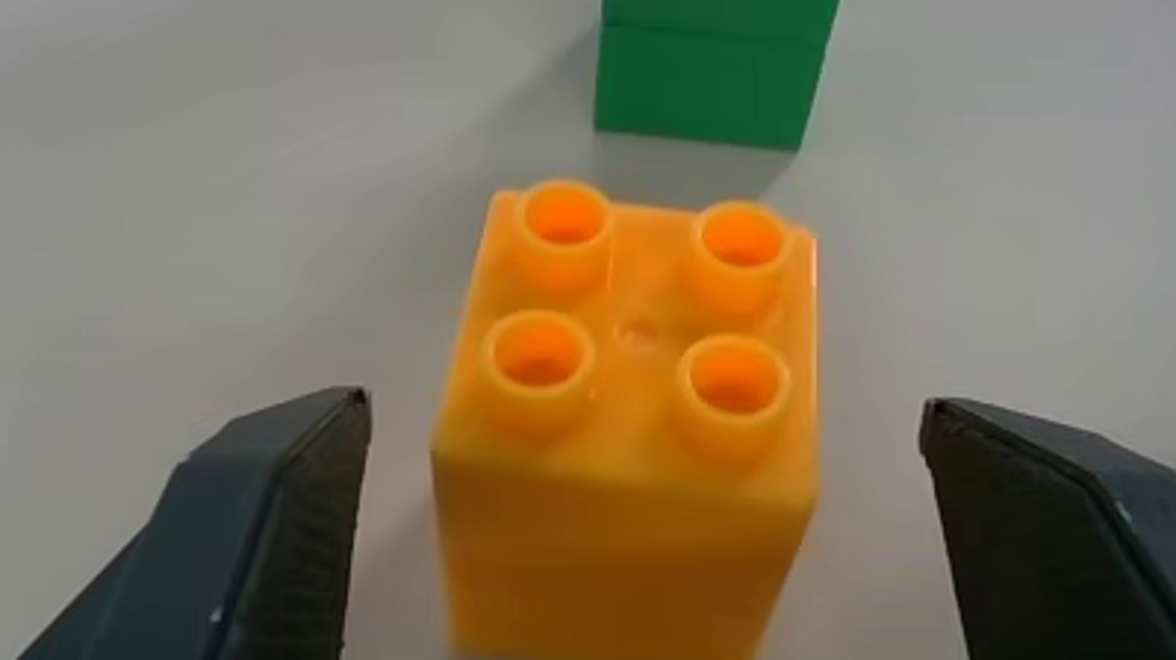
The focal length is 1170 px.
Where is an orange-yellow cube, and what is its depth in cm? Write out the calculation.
Pixel: (620, 452)
Edges: (444, 403), (814, 457)
Apparent size = sqrt((814 - 444)^2 + (457 - 403)^2) = 374 px
Physical size: about 3.0 cm
Distance = focal length * physical size / apparent size = 1170 * 3.0 / 374 = 9.4 cm
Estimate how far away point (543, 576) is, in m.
0.105
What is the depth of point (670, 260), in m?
0.108
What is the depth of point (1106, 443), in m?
0.086
